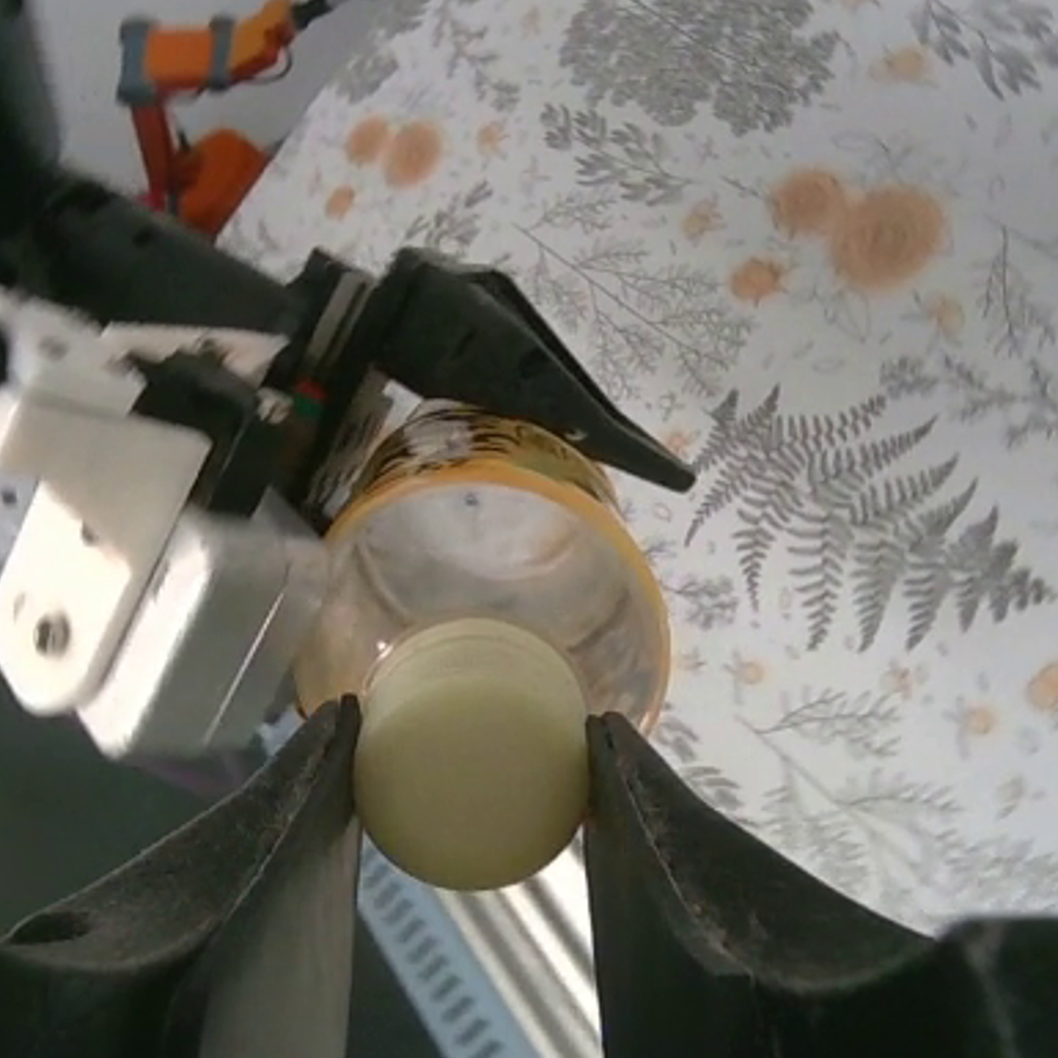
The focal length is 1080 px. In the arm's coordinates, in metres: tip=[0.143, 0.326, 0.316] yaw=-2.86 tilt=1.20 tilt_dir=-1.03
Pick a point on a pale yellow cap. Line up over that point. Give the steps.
Pale yellow cap: pixel (471, 757)
Going straight down, the gripper lands at: (476, 725)
Error right in the image ≈ 0.010 m
Error up in the image ≈ -0.006 m
Image right, in the arm's axes = (cos(yaw), sin(yaw)) = (cos(-2.86), sin(-2.86)) = (-0.961, -0.278)
Image up, in the arm's axes = (-sin(yaw), cos(yaw)) = (0.278, -0.961)
Move = error right · image right + error up · image up = 0.010 · (-0.961, -0.278) + (-0.006) · (0.278, -0.961) = (-0.011, 0.003) m
New position = tip + move = (0.143, 0.326) + (-0.011, 0.003) = (0.132, 0.329) m
Length of the move = √((-0.011)² + 0.003²) = 0.011 m
Lined up before the move (within 0.02 m)? 0.011 < 0.02, so yes
